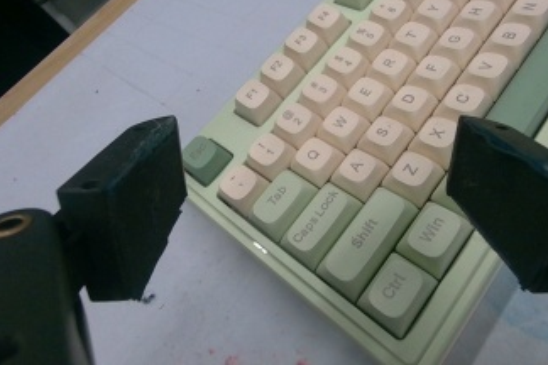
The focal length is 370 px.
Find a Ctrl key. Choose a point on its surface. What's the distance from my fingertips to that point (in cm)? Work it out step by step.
Where the fingertips would meet: pixel (314, 146), depth ≈ 10.8 cm
Ctrl key: pixel (401, 288), depth ≈ 11.9 cm
Forward = object depth - fingertip depth = 11.9 - 10.8 = 1.1 cm
Right of the fingertips ≈ 2.9 cm
Down from the fingertips ≈ 4.5 cm
Total distance = √(forward² + right² + down²) = √(1.1² + 2.9² + 4.5²) = 5.5 cm
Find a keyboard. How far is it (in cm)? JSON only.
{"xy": [438, 39], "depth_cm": 16.8}
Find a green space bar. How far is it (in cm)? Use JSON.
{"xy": [520, 110], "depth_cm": 13.7}
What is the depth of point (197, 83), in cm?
25.9
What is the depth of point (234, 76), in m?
0.249
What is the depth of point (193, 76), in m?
0.265
